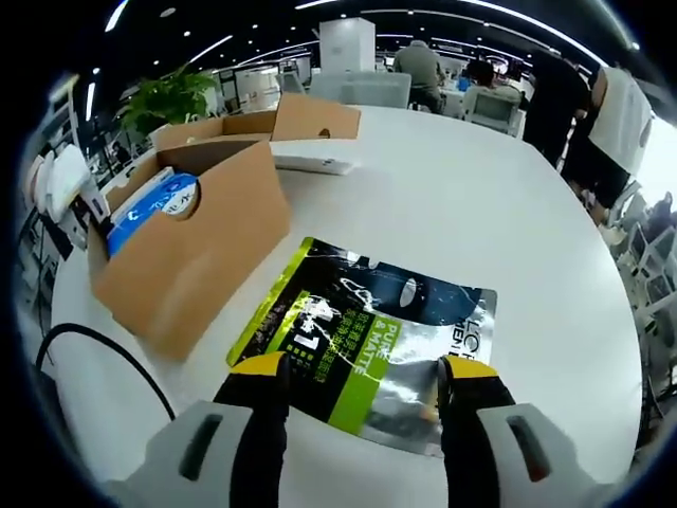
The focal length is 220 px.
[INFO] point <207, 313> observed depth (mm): 135
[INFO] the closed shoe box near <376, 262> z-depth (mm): not in frame
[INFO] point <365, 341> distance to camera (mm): 132
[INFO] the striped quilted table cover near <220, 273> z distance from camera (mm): not found
